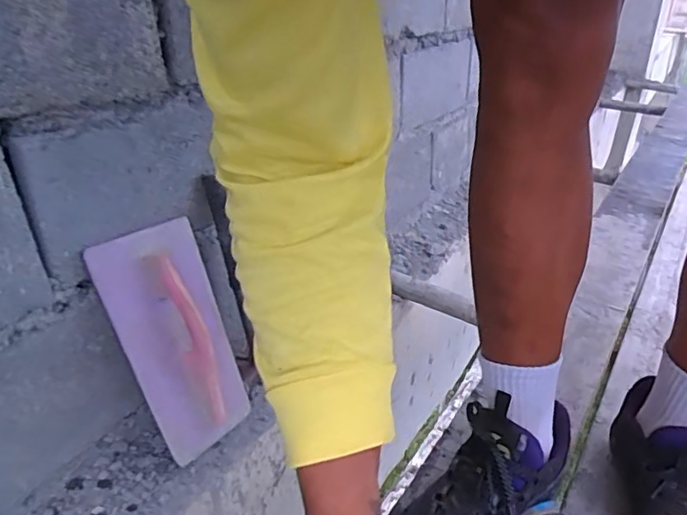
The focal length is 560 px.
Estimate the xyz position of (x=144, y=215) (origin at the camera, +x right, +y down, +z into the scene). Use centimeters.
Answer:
(-23.6, -4.9, 71.7)

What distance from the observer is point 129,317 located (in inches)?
27.31

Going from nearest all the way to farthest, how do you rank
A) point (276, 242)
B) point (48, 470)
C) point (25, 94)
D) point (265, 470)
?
point (276, 242), point (25, 94), point (48, 470), point (265, 470)

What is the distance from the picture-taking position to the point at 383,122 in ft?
1.136

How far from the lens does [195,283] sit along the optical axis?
754mm

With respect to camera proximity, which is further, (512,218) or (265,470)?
(265,470)

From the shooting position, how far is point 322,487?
12.13 inches

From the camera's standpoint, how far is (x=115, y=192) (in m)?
0.680

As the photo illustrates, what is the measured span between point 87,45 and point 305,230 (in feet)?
1.377

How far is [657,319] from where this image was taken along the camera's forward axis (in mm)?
879

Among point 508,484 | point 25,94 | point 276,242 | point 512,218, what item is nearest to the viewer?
point 276,242

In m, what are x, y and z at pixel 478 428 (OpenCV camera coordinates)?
(0.130, 0.164, 0.520)

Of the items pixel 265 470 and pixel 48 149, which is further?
pixel 265 470

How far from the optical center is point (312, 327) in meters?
0.321

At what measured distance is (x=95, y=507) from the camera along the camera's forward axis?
0.679m

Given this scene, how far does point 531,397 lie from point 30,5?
23.07 inches

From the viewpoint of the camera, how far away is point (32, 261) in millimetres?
621

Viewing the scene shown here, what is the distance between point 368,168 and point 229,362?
520 millimetres

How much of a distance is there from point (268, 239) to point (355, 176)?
66 millimetres

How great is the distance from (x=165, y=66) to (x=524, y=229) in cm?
47.9

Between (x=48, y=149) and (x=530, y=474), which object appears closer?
(x=530, y=474)

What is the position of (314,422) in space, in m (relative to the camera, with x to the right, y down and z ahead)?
(-0.015, 0.093, 0.315)

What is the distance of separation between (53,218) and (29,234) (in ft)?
0.094
